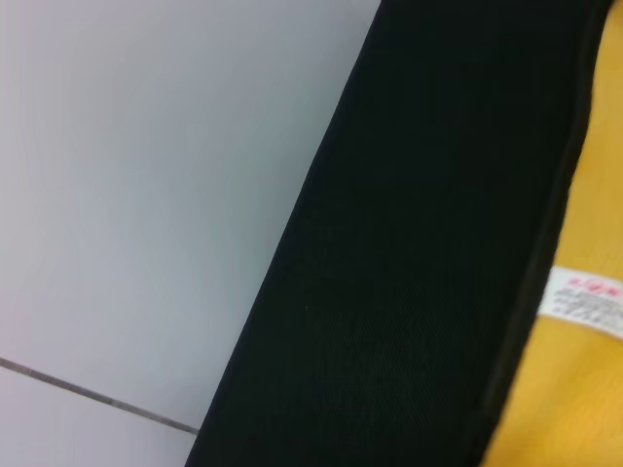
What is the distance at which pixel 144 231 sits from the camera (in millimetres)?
357

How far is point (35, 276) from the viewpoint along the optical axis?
1.046 feet

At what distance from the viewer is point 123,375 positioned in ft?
1.11

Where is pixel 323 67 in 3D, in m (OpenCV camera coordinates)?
(0.014, -0.127, 0.446)

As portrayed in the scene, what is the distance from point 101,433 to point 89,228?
0.12m

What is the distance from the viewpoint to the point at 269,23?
0.43 metres

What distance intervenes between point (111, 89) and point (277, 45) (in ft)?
0.44

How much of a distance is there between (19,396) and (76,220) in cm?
9.7

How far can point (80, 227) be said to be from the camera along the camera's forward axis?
0.34 m

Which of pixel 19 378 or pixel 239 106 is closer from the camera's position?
pixel 19 378

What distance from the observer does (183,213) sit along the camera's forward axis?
14.70 inches

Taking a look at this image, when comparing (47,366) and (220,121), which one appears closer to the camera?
(47,366)

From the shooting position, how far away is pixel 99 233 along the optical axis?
341mm

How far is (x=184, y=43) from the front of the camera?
1.286ft

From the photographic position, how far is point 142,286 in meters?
0.35

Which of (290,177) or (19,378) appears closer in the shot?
(19,378)

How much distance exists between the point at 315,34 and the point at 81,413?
11.98 inches

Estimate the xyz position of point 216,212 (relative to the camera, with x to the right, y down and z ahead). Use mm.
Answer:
(-58, -15, 387)

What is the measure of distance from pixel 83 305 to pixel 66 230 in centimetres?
4.3

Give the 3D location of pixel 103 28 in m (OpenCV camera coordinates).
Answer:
(-0.119, -0.123, 0.354)

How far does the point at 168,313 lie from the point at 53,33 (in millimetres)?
172
